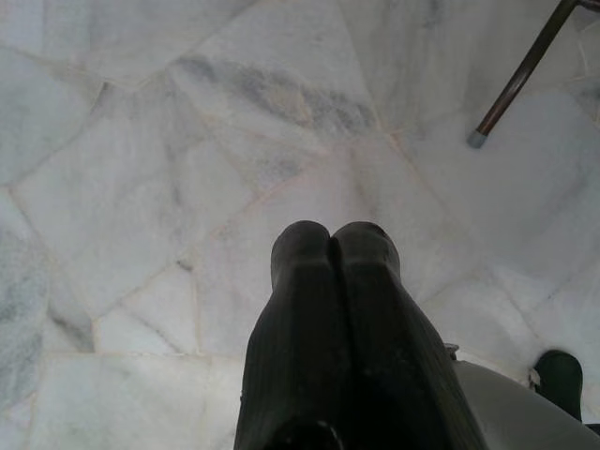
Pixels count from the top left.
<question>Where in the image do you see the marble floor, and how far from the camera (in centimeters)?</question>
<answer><141, 140>, 70 centimeters</answer>
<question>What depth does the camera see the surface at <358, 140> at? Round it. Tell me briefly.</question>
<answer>The surface at <358, 140> sits 65 centimeters from the camera.</answer>
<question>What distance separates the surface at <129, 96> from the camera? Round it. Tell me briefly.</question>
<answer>Seen from the camera, the surface at <129, 96> lies at a depth of 71 centimeters.</answer>
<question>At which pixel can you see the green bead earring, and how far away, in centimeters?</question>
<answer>I don't see any green bead earring in this image.</answer>
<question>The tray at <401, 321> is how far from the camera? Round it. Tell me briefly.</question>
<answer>I'd need a view that shows the tray, and this one doesn't.</answer>
